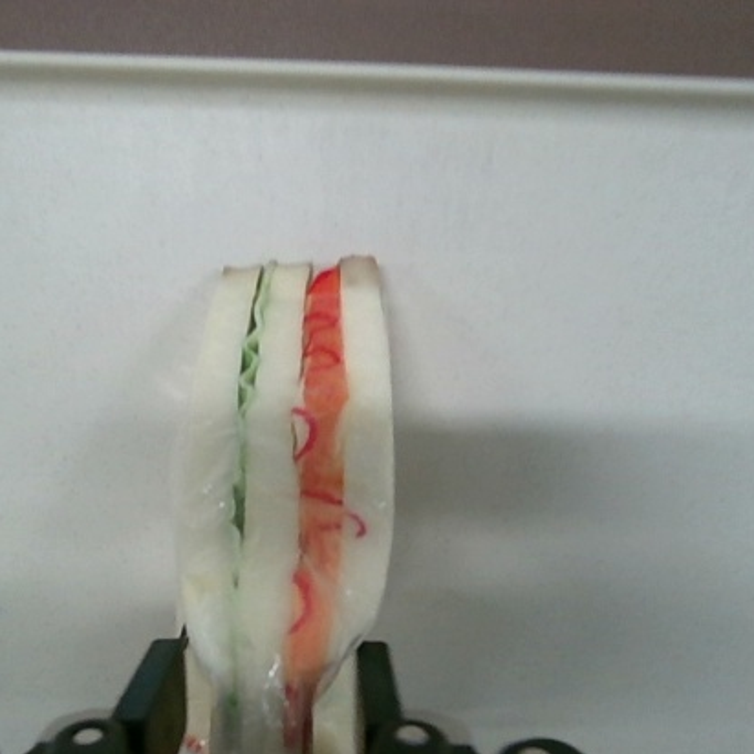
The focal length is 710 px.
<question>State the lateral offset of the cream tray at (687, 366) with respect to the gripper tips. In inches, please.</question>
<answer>4.9 in right</answer>
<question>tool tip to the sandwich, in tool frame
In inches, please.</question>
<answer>0.1 in right, 1.4 in up and 0.1 in back</answer>
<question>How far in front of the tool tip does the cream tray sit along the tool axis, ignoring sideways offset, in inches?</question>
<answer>about 2.7 in</answer>
